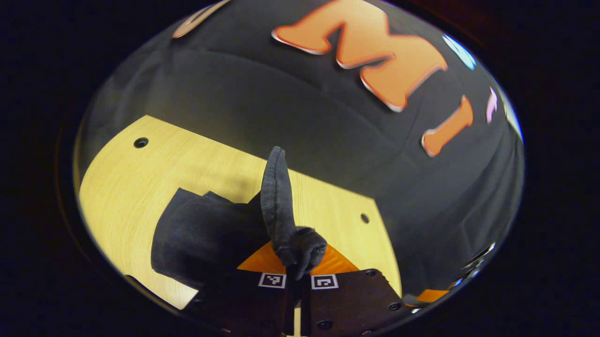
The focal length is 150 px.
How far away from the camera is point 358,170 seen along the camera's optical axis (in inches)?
24.01

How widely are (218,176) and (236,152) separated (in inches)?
7.12

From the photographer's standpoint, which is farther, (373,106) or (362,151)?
(362,151)

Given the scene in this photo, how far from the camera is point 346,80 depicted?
32.7 cm

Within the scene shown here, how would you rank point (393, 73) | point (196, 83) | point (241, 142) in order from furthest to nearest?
1. point (241, 142)
2. point (196, 83)
3. point (393, 73)

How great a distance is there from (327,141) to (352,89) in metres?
0.22

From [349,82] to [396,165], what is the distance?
43.6cm

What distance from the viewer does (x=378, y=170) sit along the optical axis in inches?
23.35

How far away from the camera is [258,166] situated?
62.0 centimetres

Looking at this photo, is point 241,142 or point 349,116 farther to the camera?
point 241,142

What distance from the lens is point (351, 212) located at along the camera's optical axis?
62.0cm

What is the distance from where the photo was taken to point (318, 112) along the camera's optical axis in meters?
0.42

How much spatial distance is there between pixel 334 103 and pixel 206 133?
19.82 inches

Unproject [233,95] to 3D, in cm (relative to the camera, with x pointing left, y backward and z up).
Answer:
(20.8, -38.4, 27.3)

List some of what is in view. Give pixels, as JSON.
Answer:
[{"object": "light wooden table", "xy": [131, 186]}]

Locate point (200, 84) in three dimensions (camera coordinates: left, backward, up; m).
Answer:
(0.332, -0.341, 0.332)

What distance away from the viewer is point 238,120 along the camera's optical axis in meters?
0.46

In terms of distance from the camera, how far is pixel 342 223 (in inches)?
21.33
